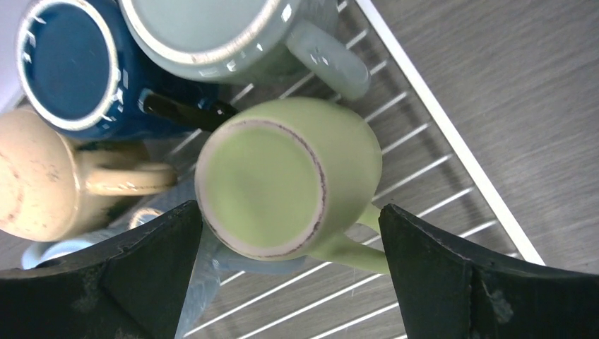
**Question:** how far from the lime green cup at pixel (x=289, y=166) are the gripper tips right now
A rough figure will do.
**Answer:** 4 cm

